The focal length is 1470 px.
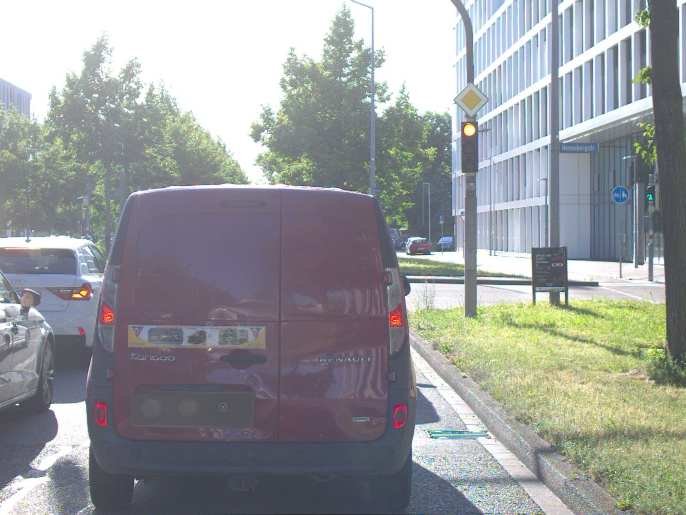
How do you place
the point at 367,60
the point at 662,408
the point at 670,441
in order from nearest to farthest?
the point at 670,441
the point at 662,408
the point at 367,60

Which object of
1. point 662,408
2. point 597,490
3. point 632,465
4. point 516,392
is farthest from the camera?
point 516,392

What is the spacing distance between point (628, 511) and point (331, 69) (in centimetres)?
6086

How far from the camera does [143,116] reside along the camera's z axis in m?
67.9

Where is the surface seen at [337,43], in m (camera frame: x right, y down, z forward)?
(-0.28, -9.92, 68.51)

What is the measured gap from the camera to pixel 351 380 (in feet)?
24.6

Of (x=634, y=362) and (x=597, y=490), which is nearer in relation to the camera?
(x=597, y=490)

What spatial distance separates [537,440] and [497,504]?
178 centimetres

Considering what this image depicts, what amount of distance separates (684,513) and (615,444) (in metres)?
2.49

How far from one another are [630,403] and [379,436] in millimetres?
5016

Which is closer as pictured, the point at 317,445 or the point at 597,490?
the point at 317,445

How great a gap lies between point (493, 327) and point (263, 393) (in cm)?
1386

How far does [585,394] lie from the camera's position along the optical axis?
12417 millimetres

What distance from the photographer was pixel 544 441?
1023 cm

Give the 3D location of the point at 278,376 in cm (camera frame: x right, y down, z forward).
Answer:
(-33, 61, 756)

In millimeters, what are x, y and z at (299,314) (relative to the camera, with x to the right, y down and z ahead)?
(-223, 289, 7517)

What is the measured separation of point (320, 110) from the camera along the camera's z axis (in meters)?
68.4

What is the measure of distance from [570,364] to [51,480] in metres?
7.33

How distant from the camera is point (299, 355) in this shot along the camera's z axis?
295 inches

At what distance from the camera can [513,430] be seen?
11.2 metres

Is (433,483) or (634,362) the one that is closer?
(433,483)

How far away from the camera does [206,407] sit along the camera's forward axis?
24.5ft

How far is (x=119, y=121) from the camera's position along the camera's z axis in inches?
2670
